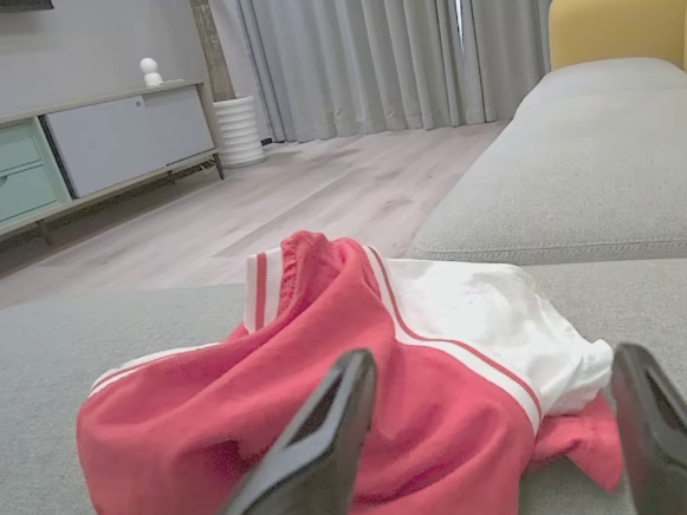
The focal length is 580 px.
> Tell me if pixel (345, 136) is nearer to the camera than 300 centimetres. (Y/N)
N
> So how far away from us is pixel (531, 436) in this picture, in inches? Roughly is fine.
8 inches
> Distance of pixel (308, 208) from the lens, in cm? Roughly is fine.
243 centimetres
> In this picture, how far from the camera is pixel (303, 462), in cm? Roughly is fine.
8 centimetres
